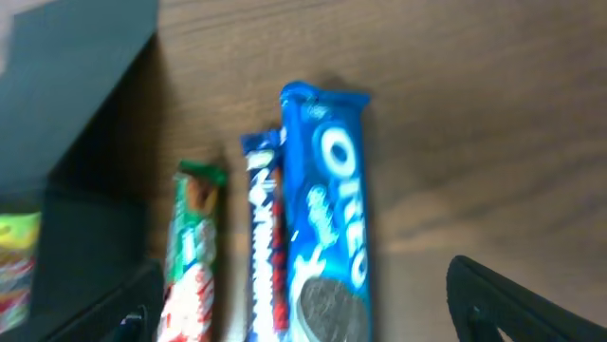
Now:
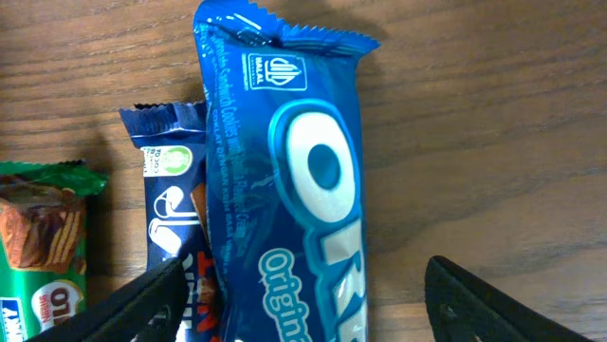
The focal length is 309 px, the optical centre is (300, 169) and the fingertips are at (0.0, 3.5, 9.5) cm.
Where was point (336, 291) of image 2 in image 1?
[346, 208]
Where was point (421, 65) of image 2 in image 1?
[395, 109]
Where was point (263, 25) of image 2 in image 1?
[312, 94]
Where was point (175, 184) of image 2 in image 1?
[264, 169]
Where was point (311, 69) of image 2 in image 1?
[333, 110]
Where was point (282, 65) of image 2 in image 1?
[319, 109]
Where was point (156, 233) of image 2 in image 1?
[253, 194]
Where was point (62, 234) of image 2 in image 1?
[209, 198]
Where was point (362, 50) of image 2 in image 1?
[361, 103]
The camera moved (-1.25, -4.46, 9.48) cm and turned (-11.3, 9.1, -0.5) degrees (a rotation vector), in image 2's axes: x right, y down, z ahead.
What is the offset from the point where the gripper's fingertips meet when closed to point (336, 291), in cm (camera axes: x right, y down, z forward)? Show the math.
In image 1: (346, 208)
Lens distortion: small
Without the rotation = (346, 208) rotated by (11.3, -9.1, 0.5) degrees = (296, 147)
Parallax in y = 147 − 291 = -144 px
Pixels from centre = 147 − 169 = -22 px
Depth = (focal length × move down − pixels from centre × move ahead) / parallax = (309 × (-4.46) − (-22) × 9.48) / (-144) = (-1378.14 − (-208.56)) / (-144) = -1169.58 / (-144) = 8.1 cm
Right of the camera = (x − centre x) × depth / focal length = (336 − 300) × 8.1 / 309 = 0.9 cm
Down from the camera = (y − centre y) × depth / focal length = (291 − 169) × 8.1 / 309 = 3.2 cm
From the fingertips = (right, down, depth) − fingertips = (0.9, 3.2, 8.1) − (0.0, 3.5, 9.5) = (0.9, -0.3, -1.4) cm
Would closing now pinch that exact spot? yes
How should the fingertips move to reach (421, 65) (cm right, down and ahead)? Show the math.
In image 1: (395, 109)
Lens distortion: small
Without the rotation = (395, 109) rotated by (11.3, -9.1, 0.5) degrees = (348, 46)
Parallax in x = 348 − 421 = -73 px
Pixels from centre = 348 − 300 = 48 px
Depth = (focal length × move right − pixels from centre × move ahead) / parallax = (309 × (-1.25) − 48 × 9.48) / (-73) = (-386.25 − 455.04) / (-73) = -841.29 / (-73) = 11.5 cm
Right of the camera = (x − centre x) × depth / focal length = (421 − 300) × 11.5 / 309 = 4.5 cm
Down from the camera = (y − centre y) × depth / focal length = (65 − 169) × 11.5 / 309 = -3.9 cm
From the fingertips = (right, down, depth) − fingertips = (4.5, -3.9, 11.5) − (0.0, 3.5, 9.5) = (4.5, -7.4, 2.0) cm
Would closing now pinch that exact spot? no
